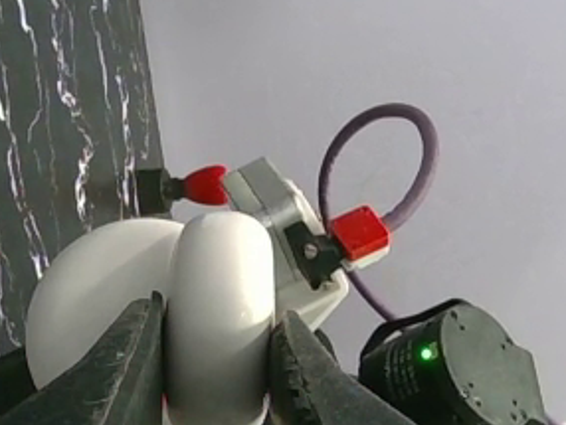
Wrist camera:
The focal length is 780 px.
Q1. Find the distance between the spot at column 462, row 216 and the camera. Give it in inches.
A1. About 31.5 in.

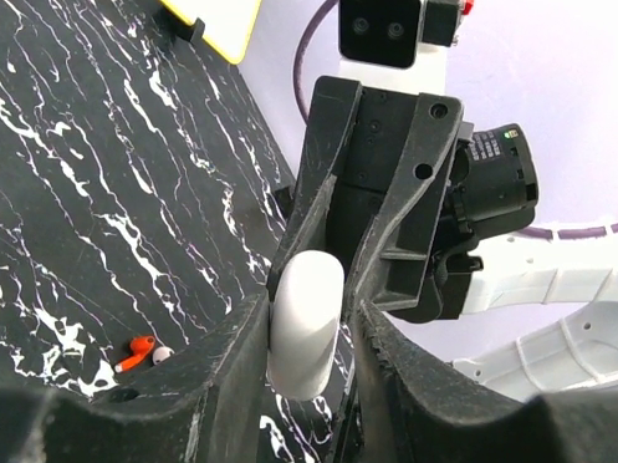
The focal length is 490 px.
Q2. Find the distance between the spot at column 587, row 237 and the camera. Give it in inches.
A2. About 14.7 in.

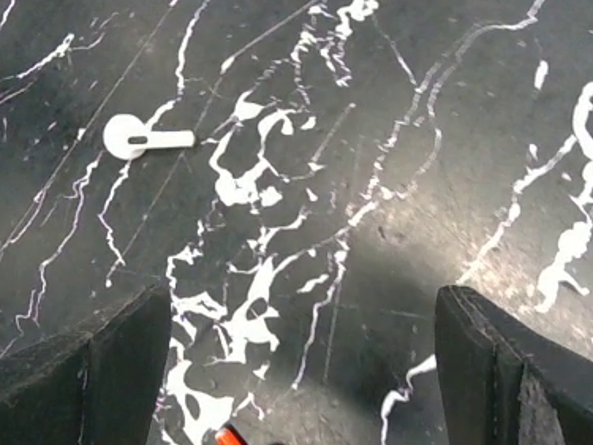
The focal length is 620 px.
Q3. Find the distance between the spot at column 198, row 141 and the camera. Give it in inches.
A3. About 9.4 in.

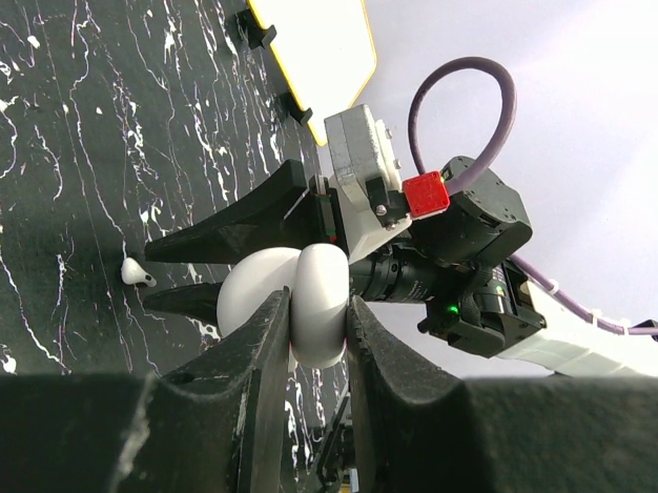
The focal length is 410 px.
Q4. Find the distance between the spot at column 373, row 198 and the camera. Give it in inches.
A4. About 7.6 in.

